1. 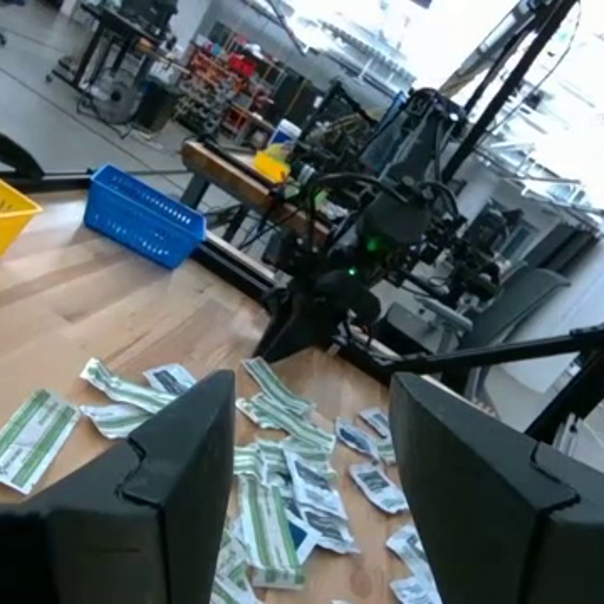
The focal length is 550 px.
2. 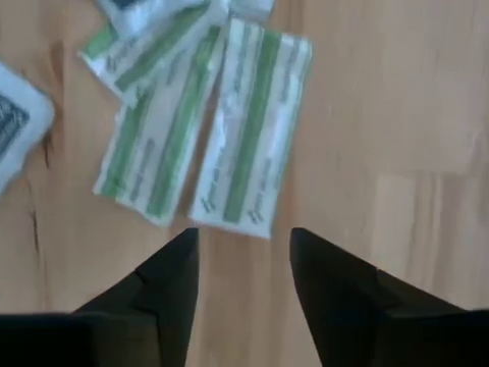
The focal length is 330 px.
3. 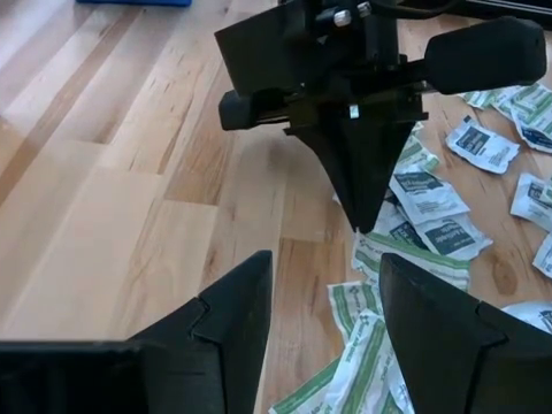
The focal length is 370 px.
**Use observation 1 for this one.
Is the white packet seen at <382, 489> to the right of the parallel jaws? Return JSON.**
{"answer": true}

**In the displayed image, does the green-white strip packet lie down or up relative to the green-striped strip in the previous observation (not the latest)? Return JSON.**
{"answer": "down"}

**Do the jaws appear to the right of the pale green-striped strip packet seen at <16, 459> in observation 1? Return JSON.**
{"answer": true}

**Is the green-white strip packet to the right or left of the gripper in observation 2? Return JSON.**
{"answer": "left"}

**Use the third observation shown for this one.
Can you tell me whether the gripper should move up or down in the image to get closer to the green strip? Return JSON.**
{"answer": "down"}

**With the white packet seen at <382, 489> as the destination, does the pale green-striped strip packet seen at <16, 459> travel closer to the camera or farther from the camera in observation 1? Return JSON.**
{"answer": "farther"}

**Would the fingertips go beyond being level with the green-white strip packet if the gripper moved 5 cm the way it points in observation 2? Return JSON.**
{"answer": true}

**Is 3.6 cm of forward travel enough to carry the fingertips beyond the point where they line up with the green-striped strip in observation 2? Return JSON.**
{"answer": false}

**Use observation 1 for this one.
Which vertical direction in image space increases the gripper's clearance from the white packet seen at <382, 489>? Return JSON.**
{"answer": "up"}

